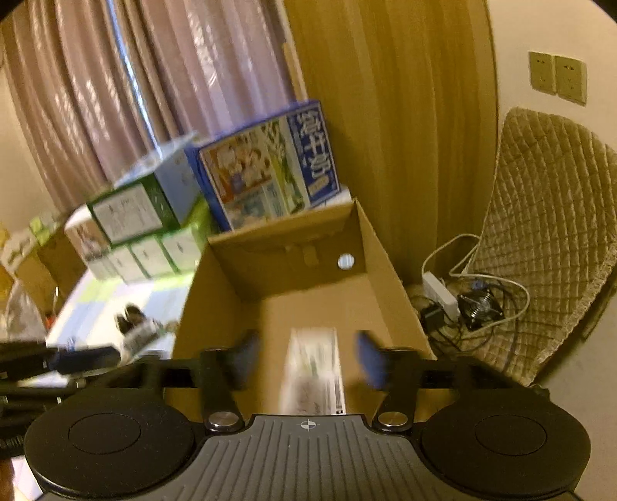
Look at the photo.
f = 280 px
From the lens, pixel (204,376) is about 7.7 cm away.
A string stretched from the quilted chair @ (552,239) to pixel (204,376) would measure 63.9 cm.
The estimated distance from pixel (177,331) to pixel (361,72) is 61.5 cm.
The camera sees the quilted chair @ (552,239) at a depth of 42.8 cm.
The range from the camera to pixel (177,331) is 25.7 cm.
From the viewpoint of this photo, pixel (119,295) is 56.8 cm away.
